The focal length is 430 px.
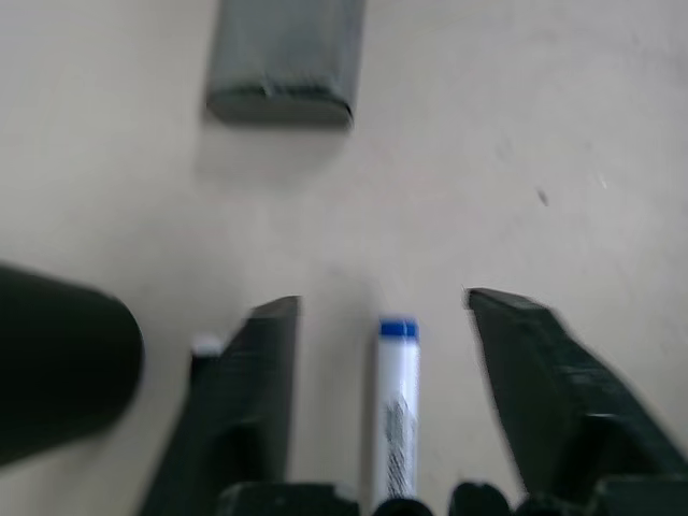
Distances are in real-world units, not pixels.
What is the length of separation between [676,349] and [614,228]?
47 mm

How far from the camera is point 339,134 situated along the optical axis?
0.170 metres

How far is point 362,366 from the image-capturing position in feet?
0.501

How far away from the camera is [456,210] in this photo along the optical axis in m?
0.162

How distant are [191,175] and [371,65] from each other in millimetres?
87

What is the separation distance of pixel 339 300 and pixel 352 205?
37 millimetres

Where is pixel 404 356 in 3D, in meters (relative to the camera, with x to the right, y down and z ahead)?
(0.020, 0.032, 0.141)

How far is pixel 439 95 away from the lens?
17.0 centimetres

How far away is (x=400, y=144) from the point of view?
168 millimetres

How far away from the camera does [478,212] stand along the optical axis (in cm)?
16.1

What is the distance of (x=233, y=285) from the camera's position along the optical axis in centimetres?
16.4

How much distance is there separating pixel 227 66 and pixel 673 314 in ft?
0.621

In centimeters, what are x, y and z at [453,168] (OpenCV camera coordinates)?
(4.3, -3.5, 16.5)

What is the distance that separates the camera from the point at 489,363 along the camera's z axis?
94mm

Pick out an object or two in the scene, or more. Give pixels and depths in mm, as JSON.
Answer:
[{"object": "blue cap", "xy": [399, 328], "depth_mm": 143}]
